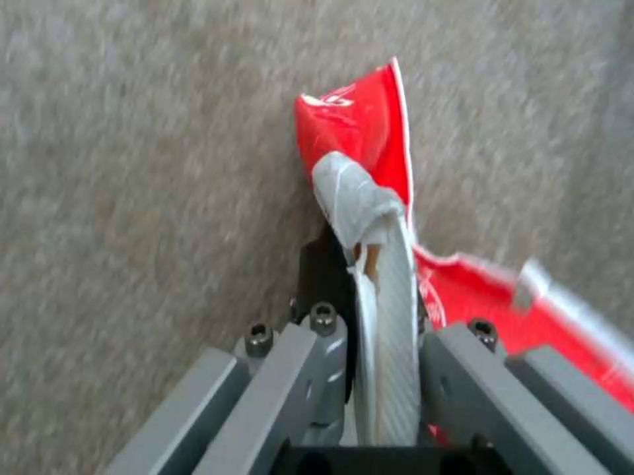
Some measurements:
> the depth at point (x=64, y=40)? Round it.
~11 cm
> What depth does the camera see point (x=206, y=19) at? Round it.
~13 cm
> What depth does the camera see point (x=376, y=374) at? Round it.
~9 cm
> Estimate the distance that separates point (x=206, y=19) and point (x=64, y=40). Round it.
~5 cm
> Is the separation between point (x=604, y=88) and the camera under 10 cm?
No
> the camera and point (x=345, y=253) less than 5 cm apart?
No
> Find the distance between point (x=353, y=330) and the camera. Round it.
~10 cm
